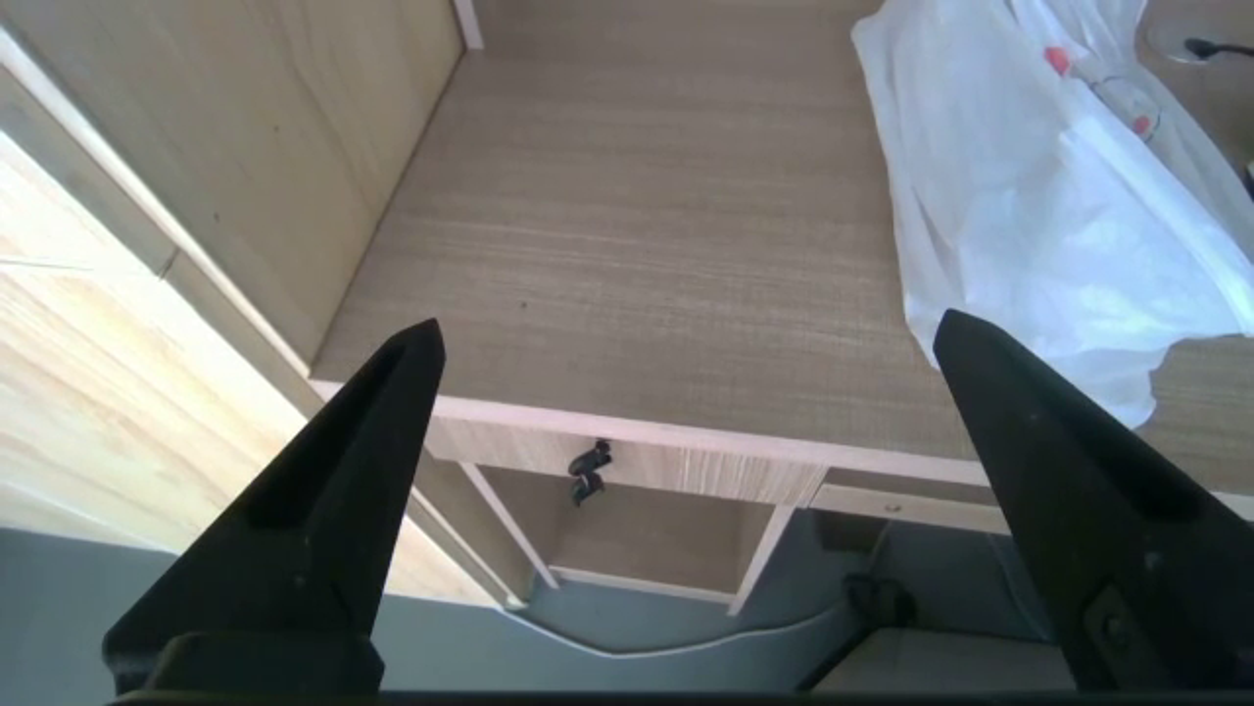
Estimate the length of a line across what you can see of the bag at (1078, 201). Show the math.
Physical span ≈ 20.0 cm
Edges: (895, 237), (1234, 171)
Span in the image = √((1234 − 895)² + (237 − 171)²) = 345 px
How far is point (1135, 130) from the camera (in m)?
0.42
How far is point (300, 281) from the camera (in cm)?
35.6
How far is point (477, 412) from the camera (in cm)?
36.8
